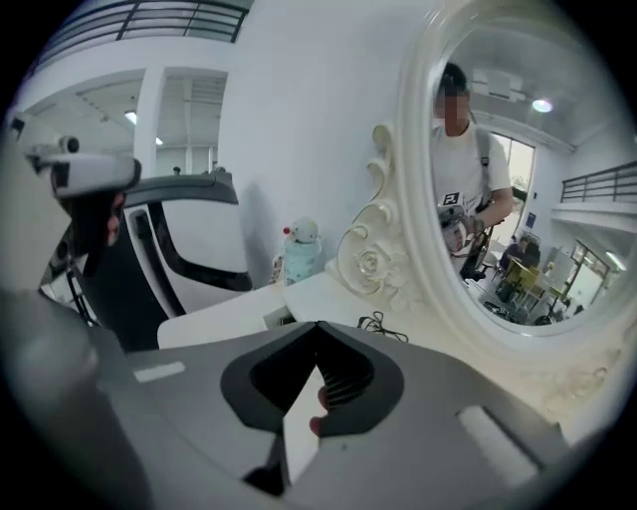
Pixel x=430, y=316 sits twenty-one centimetres from the camera.
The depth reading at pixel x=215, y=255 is forty-six centimetres.
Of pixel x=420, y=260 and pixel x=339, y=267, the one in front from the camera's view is pixel x=420, y=260.
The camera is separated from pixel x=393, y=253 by twenty-four centimetres.
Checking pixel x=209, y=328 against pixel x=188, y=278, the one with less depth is pixel x=209, y=328.
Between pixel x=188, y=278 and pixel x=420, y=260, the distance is sixty-one centimetres.
